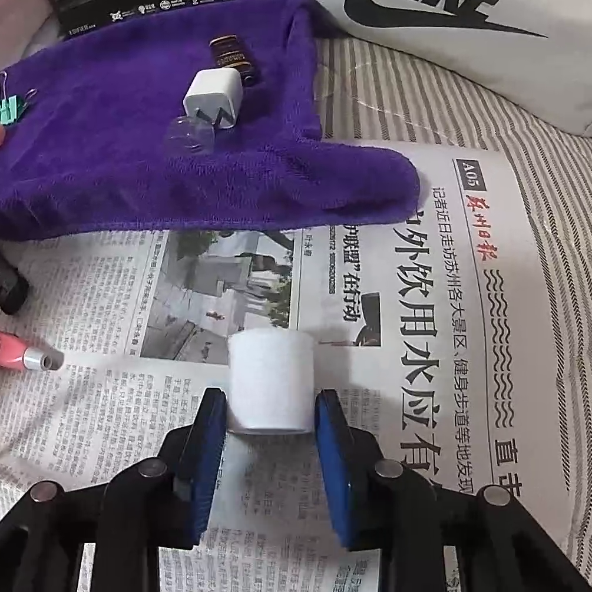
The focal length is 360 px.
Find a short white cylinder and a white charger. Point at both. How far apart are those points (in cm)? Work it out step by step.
Short white cylinder: at (271, 392), depth: about 10.3 cm
White charger: at (215, 94), depth: about 16.6 cm
Gap in the image plane: about 14.0 cm
Depth gap = 16.6 - 10.3 = 6.3 cm
Distance = sqrt(gap in the image plane^2 + depth gap^2) = sqrt(14.0^2 + 6.3^2) = 15.4 cm
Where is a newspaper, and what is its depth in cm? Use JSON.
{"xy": [428, 317], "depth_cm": 13.5}
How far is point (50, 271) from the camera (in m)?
0.168
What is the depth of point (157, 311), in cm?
15.2
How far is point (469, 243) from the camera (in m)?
0.144
